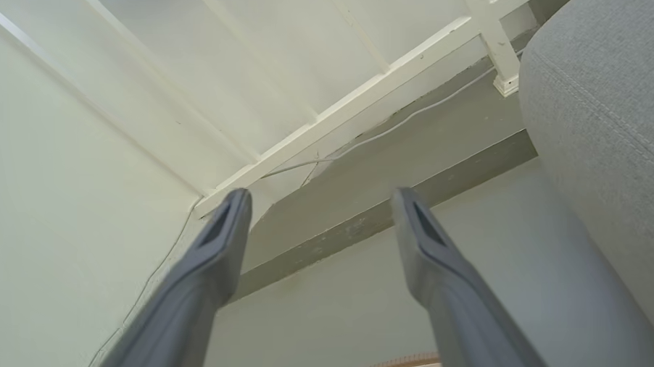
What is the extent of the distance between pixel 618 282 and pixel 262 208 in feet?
2.78

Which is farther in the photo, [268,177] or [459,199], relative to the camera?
[268,177]

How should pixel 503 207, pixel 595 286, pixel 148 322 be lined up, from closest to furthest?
pixel 148 322 → pixel 595 286 → pixel 503 207

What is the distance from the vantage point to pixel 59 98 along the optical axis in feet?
2.57

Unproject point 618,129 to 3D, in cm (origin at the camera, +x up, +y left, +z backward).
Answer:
(3.7, -20.3, -24.8)

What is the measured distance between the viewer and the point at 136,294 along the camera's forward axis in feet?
3.04

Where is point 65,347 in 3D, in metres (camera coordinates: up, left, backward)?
(-0.418, 0.660, -0.852)

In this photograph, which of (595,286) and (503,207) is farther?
(503,207)

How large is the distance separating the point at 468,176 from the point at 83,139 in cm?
88.6

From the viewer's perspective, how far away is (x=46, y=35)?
0.75 metres

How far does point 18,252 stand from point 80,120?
341mm

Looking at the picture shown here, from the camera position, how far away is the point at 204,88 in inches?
39.05

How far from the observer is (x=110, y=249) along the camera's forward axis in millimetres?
883

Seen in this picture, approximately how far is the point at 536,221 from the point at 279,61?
27.82 inches

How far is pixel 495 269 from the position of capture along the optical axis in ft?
1.89

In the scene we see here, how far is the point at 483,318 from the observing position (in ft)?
0.22

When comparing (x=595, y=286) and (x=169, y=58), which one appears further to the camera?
(x=169, y=58)

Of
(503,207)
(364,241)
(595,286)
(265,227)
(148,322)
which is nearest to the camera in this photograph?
(148,322)

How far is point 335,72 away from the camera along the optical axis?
0.96m

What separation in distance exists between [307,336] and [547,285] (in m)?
0.46

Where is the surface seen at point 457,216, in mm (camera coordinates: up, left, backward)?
(-64, -252, -694)

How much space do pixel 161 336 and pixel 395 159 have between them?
79.7 cm

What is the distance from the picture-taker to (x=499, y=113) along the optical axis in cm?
70.8
